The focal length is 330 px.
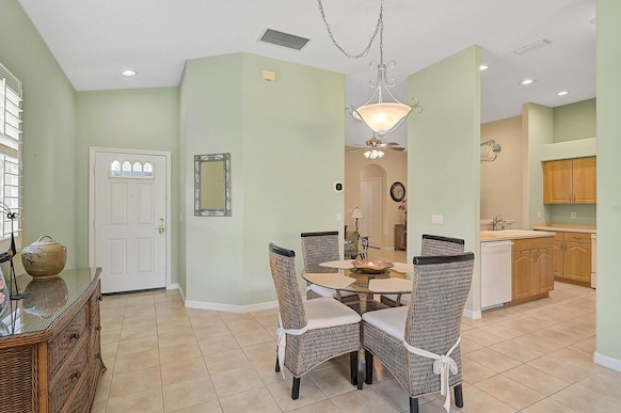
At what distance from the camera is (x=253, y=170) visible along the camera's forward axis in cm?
397

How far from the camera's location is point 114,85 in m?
4.55

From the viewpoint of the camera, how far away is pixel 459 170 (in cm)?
383

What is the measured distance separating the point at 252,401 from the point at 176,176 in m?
3.65

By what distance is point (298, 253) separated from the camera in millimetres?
4257

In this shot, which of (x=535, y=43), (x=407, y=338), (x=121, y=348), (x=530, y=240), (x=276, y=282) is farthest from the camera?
(x=530, y=240)

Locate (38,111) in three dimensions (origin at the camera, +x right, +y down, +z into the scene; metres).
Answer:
(-2.49, -0.87, 3.03)

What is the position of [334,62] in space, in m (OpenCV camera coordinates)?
(0.30, -1.79, 4.13)

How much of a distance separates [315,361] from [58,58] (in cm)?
409

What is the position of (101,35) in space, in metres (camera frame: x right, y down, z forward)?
(-2.05, -1.68, 3.25)

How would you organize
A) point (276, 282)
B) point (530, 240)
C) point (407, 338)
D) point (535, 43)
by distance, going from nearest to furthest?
1. point (407, 338)
2. point (276, 282)
3. point (535, 43)
4. point (530, 240)

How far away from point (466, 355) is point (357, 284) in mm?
1355

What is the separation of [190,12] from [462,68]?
2.93m

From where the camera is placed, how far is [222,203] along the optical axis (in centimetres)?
399

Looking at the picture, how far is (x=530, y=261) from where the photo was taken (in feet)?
14.2

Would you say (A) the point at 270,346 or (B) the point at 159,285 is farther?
(B) the point at 159,285

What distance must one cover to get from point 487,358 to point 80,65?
5.16 m

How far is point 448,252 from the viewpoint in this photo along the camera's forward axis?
279 cm

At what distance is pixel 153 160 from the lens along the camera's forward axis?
191 inches

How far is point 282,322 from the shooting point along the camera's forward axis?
2.35m

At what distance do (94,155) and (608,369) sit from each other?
6.00m

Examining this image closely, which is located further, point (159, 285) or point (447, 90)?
point (159, 285)
